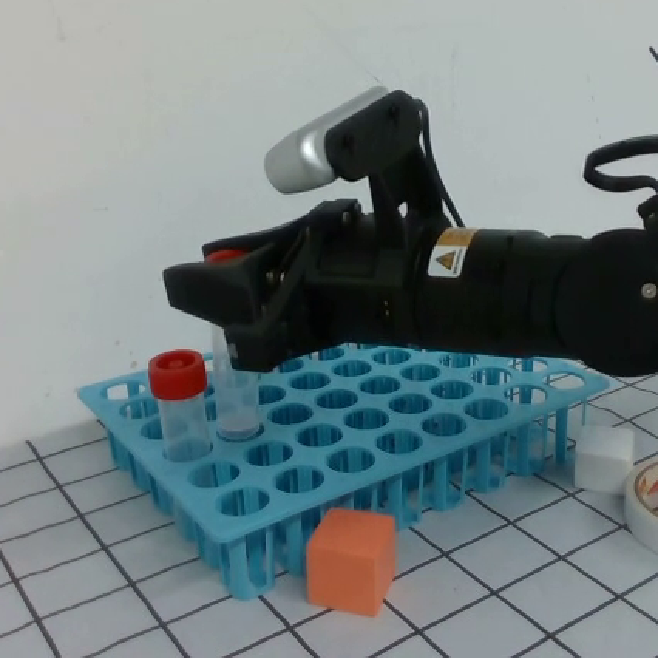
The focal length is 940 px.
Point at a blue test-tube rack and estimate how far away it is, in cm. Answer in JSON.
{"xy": [371, 436], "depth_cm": 53.8}
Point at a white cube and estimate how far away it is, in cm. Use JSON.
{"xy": [606, 456], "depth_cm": 58.4}
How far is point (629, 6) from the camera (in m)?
0.901
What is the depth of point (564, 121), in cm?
89.6
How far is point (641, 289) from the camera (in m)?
0.387
